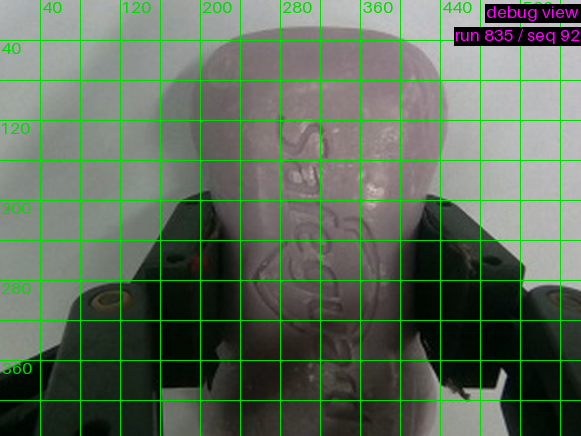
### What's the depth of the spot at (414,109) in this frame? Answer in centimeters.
7.1 cm from the camera.

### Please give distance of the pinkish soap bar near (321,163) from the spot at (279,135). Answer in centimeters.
I get 0.8 cm.

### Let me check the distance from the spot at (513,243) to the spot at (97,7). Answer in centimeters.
Around 11.9 cm.

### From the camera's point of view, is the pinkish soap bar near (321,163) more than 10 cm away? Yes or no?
No

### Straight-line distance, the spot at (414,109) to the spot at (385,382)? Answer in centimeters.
That's roughly 4.5 cm.

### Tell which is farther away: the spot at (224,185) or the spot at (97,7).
The more distant is the spot at (97,7).

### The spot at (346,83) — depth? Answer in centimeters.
Roughly 6.8 cm.

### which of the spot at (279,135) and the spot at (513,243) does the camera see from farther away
I'd go with the spot at (513,243).

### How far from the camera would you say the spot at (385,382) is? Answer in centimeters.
I'd estimate 7.2 cm.

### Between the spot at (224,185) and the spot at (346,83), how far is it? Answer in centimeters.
Roughly 2.6 cm in a straight line.

